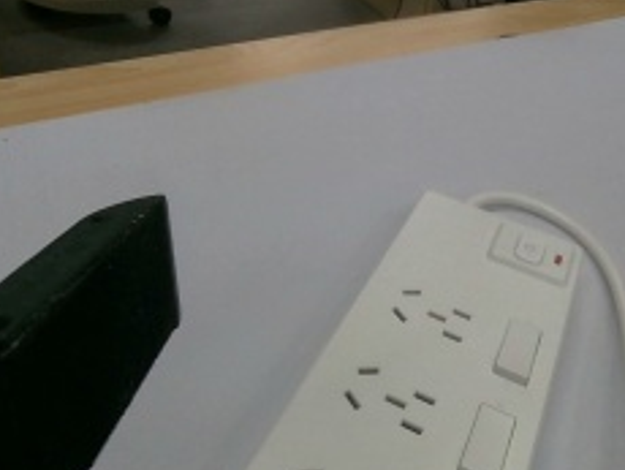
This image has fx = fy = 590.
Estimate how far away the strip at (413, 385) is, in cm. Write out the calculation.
True size ≈ 8.5 cm
Endpoints: (335, 334), (531, 461)
Size in the image = √((531 - 335)² + (461 - 334)²) = 234 px
Distance = focal length · true size / size in the image = 590 · 8.5 / 234 = 21.4 cm
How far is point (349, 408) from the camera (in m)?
0.21
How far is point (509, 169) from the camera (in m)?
0.37
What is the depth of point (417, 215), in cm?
29.4
